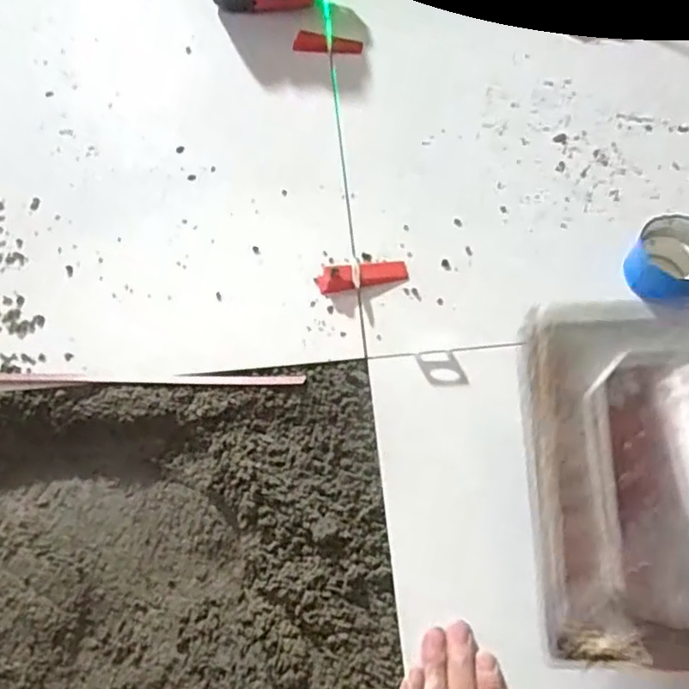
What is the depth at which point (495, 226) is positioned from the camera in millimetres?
649

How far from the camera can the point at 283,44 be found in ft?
2.686

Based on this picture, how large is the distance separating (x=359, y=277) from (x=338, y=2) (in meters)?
0.458

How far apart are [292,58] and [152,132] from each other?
199 millimetres

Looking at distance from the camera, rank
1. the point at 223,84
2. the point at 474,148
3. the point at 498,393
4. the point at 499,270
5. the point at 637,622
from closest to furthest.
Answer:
1. the point at 637,622
2. the point at 498,393
3. the point at 499,270
4. the point at 474,148
5. the point at 223,84

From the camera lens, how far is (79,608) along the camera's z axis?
50.6 cm

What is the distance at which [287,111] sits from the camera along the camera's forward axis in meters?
0.762

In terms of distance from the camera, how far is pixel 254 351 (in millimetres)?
588

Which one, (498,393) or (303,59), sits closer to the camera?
(498,393)

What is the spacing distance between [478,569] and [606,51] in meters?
0.640

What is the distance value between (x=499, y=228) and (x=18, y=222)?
50.3cm

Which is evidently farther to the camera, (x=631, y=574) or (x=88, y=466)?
(x=88, y=466)

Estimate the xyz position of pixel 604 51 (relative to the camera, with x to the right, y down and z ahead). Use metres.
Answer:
(0.315, -0.355, 0.780)

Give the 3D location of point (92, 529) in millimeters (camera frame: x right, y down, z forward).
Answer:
(-210, 154, 536)

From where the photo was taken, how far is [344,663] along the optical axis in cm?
44.8

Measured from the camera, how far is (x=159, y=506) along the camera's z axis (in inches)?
21.37

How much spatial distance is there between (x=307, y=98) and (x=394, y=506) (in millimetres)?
504

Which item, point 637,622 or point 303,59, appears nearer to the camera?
point 637,622

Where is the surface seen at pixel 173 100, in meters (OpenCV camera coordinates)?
(-0.207, -0.296, 0.778)

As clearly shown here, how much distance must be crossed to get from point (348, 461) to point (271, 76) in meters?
0.505

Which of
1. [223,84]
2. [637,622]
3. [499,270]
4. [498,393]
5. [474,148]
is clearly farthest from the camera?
[223,84]

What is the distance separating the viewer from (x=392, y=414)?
0.545 metres

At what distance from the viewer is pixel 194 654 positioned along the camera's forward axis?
1.562 ft
